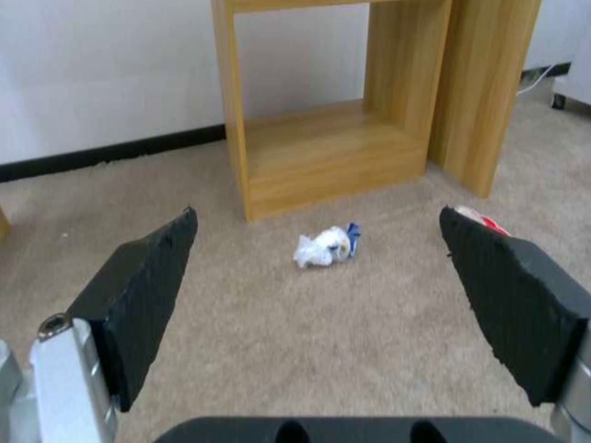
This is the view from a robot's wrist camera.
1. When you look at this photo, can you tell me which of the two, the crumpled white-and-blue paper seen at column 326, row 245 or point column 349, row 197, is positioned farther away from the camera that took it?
Point column 349, row 197
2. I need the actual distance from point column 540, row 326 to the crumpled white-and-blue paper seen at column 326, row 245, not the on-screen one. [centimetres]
59.4 cm
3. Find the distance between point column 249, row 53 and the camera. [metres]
1.105 m
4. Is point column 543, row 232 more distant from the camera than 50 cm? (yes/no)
Yes
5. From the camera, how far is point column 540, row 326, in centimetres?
7.6 cm
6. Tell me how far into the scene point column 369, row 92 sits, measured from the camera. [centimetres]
113.0 cm
